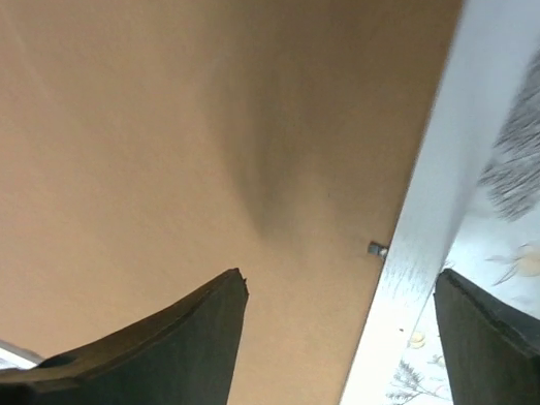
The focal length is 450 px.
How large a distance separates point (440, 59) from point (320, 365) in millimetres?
157

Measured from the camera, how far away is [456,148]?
0.13 meters

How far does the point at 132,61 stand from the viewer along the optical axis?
167mm

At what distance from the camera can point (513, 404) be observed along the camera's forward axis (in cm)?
7.2

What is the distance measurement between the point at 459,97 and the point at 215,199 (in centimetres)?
10.3

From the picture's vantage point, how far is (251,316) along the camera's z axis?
21.7 centimetres

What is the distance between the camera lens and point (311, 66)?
0.14m

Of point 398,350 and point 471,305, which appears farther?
point 398,350

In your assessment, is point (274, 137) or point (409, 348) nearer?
point (274, 137)

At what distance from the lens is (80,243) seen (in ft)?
0.80

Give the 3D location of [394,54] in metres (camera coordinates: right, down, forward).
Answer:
(0.036, -0.042, 0.125)

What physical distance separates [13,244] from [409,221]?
22.4 cm

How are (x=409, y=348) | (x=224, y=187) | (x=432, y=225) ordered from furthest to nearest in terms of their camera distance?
(x=409, y=348) → (x=224, y=187) → (x=432, y=225)

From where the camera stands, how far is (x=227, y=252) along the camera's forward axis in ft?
0.66

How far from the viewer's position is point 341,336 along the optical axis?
20.0cm

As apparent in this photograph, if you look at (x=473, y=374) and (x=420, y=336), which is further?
(x=420, y=336)

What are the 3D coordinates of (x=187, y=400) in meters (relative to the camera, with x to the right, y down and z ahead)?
(-0.017, 0.042, 0.096)

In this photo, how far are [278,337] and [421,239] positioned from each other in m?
0.10

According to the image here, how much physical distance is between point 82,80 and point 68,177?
0.05 meters

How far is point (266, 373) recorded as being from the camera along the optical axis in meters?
0.24

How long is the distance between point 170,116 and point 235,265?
0.227ft

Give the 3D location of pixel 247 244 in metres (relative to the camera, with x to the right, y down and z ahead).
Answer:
(-0.009, 0.018, 0.192)

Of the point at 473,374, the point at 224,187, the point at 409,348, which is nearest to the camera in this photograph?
the point at 473,374
